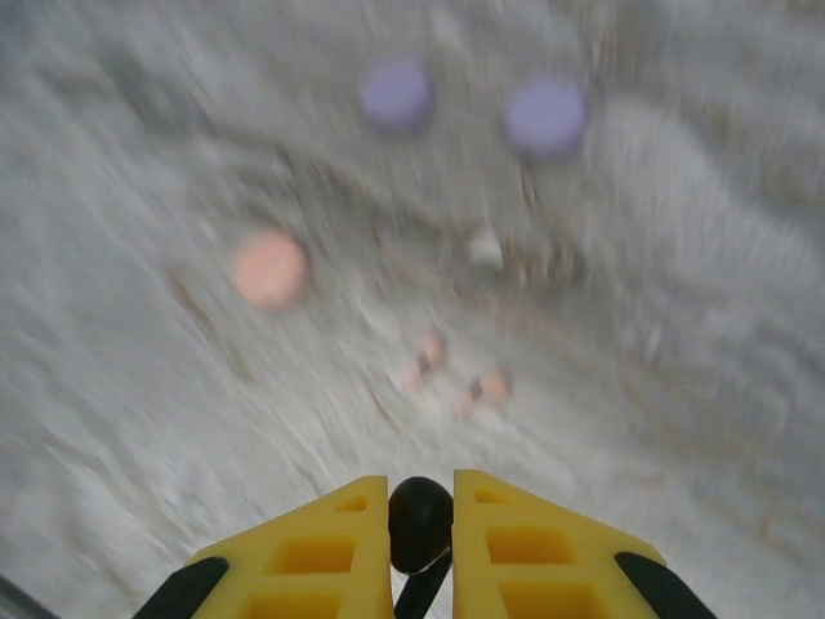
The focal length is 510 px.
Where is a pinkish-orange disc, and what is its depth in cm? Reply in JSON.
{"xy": [270, 268], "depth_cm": 31.2}
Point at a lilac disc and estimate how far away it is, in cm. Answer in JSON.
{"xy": [395, 93], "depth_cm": 33.2}
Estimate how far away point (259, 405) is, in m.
0.305
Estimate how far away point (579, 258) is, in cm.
28.6
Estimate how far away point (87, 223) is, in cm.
39.0
